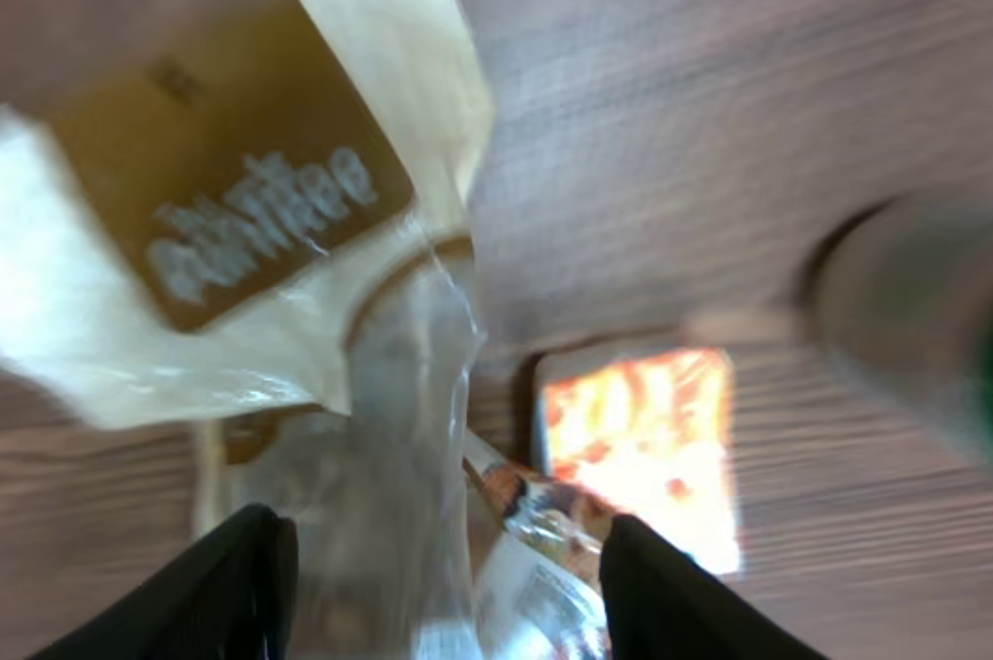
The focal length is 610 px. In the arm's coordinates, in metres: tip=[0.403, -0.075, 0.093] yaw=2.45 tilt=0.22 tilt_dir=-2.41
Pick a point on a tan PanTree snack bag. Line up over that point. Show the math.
Tan PanTree snack bag: pixel (148, 237)
Going straight down, the gripper lands at: (432, 399)
Gap right in the image ~ -0.077 m
Gap up in the image ~ 0.040 m
Image right, in the arm's axes = (cos(yaw), sin(yaw)) = (cos(2.45), sin(2.45)) = (-0.770, 0.638)
Image up, in the arm's axes = (-sin(yaw), cos(yaw)) = (-0.638, -0.770)
Move = gap right * image right + gap up * image up = -0.077 * (-0.770, 0.638) + 0.040 * (-0.638, -0.770) = (0.034, -0.080) m
Goal = tip + move = (0.403, -0.075) + (0.034, -0.080) = (0.437, -0.155) m
Distance to move = sqrt(0.034**2 + (-0.080)**2) = 0.087 m
Lined up before moving (within 0.02 m)? 0.087 >= 0.02, so no
